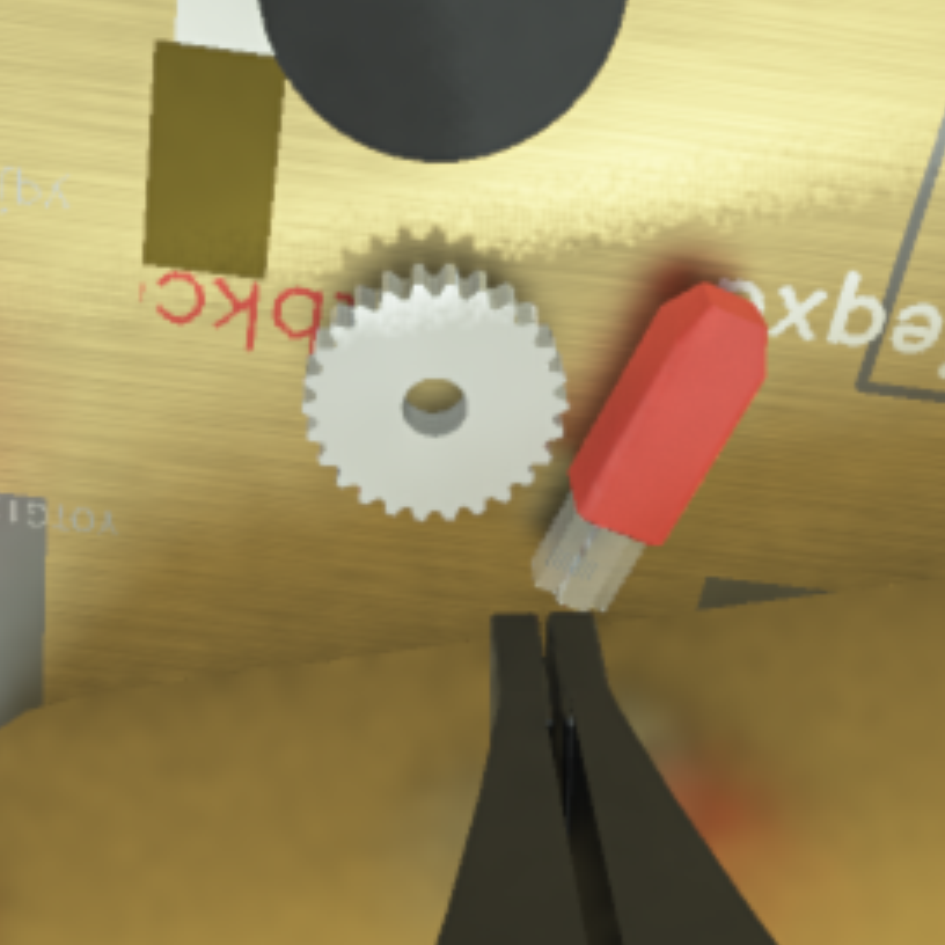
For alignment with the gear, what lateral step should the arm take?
Left: 0.010 m.
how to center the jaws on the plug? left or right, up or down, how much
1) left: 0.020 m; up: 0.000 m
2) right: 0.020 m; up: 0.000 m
2) right: 0.020 m; up: 0.000 m
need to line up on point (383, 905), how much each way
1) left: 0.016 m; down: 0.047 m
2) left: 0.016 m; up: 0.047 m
1) left: 0.016 m; down: 0.047 m
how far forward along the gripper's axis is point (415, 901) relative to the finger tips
0.014 m.
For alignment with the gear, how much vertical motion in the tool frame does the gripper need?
Up: 0.011 m.
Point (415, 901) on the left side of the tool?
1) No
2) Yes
2) Yes
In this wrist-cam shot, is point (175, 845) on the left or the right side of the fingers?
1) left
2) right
1) left
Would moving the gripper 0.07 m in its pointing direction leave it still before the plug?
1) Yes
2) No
2) No
